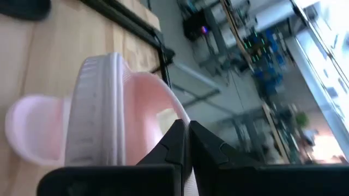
- How far does point (295,160) lie from the point of view of this shot?
- 2.55 m.
- depth from camera for point (334,112)
- 3.88 m.
- Determine whether point (226,134) is positioned at a distance of less than 1.3 m from the camera. Answer yes or no.
- No.
- Distance, point (231,83) to point (276,104)?
- 1.29 m.
